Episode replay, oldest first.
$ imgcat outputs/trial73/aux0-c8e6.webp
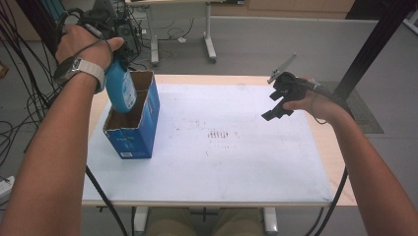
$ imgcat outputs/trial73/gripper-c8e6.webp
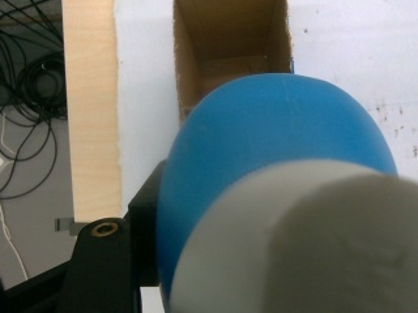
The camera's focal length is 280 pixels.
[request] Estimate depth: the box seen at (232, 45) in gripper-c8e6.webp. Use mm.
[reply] 357
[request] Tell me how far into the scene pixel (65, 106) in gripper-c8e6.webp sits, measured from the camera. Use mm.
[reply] 1106
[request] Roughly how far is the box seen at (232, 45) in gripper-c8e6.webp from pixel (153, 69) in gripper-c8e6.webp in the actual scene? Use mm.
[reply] 128
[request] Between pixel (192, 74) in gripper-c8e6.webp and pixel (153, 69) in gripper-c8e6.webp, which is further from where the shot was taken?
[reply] pixel (153, 69) in gripper-c8e6.webp
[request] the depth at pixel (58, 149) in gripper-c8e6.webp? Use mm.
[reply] 1151
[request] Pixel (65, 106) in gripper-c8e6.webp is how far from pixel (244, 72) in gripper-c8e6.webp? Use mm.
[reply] 920
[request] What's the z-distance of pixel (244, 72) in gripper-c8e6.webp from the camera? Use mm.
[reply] 395
